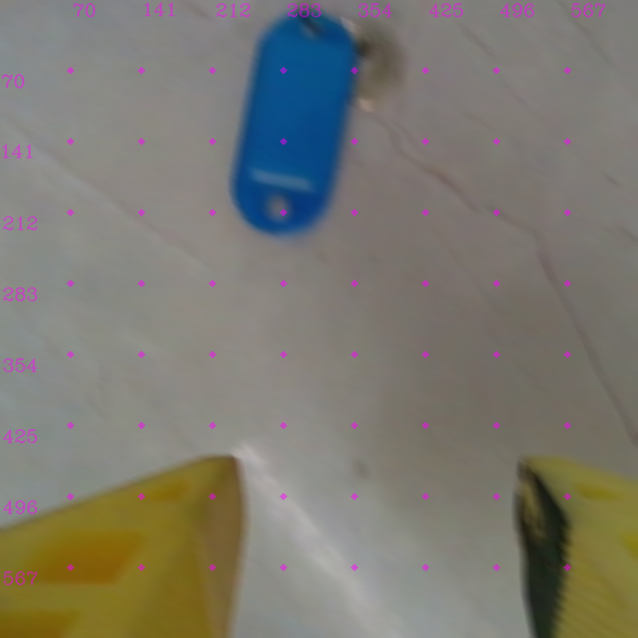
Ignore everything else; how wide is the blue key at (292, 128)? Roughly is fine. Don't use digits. two centimetres
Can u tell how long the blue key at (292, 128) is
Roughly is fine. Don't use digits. five centimetres
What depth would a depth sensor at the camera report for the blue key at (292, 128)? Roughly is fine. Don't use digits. fourteen centimetres
